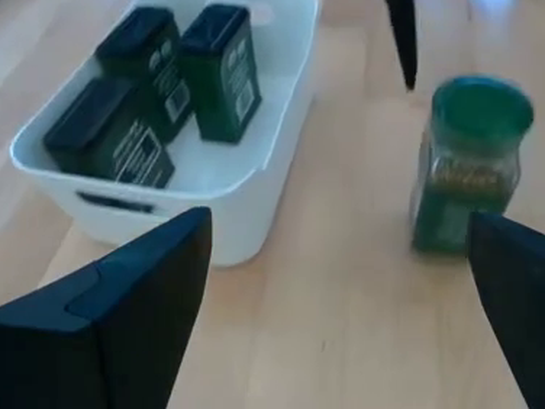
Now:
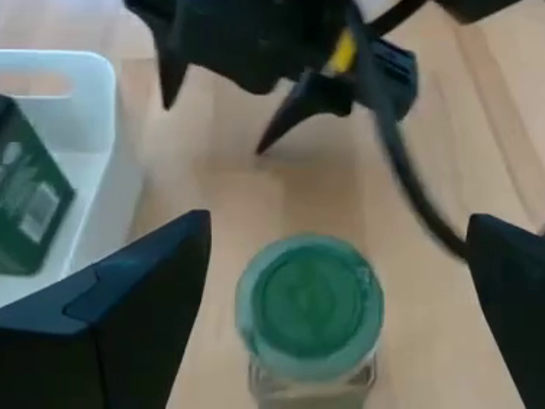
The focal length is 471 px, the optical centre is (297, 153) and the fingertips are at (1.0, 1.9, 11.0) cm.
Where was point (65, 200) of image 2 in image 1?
[256, 101]
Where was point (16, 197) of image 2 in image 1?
[237, 81]
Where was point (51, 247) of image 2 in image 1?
[245, 131]
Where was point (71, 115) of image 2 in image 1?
[272, 38]
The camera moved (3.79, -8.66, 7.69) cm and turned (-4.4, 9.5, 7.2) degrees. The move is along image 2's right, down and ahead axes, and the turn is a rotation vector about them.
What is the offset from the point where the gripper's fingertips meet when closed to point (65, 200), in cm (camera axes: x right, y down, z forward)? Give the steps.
In image 1: (256, 101)
Lens distortion: small
With the camera's turn undone = (256, 101) rotated by (4.4, -9.5, -7.2) degrees = (166, 73)
Disparity in y = 73 - 200 = -127 px
Pixels from centre = 73 - 153 = -80 px
Depth = (focal length * move down - pixels from centre * move ahead) / disparity = (471 * (-8.66) - (-80) * 7.69) / (-127) = (-4078.86 - (-615.2)) / (-127) = -3463.66 / (-127) = 27.3 cm
Right of the camera = (x - centre x) * depth / focal length = (65 - 297) * 27.3 / 471 = -13.4 cm
Down from the camera = (y - centre y) * depth / focal length = (200 - 153) * 27.3 / 471 = 2.7 cm
From the fingertips = (right, down, depth) - fingertips = (-13.4, 2.7, 27.3) - (1.0, 1.9, 11.0) = (-14.4, 0.8, 16.3) cm
Between the fingers? no
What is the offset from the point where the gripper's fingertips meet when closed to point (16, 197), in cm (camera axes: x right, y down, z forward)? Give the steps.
In image 1: (237, 81)
Lens distortion: small
With the camera's turn undone = (237, 81) rotated by (4.4, -9.5, -7.2) degrees = (142, 54)
Disparity in y = 54 - 197 = -143 px
Pixels from centre = 54 - 153 = -99 px
Depth = (focal length * move down - pixels from centre * move ahead) / disparity = (471 * (-8.66) - (-99) * 7.69) / (-143) = (-4078.86 - (-761.31)) / (-143) = -3317.55 / (-143) = 23.2 cm
Right of the camera = (x - centre x) * depth / focal length = (16 - 297) * 23.2 / 471 = -13.8 cm
Down from the camera = (y - centre y) * depth / focal length = (197 - 153) * 23.2 / 471 = 2.2 cm
From the fingertips = (right, down, depth) - fingertips = (-13.8, 2.2, 23.2) - (1.0, 1.9, 11.0) = (-14.8, 0.3, 12.2) cm
Between the fingers? no
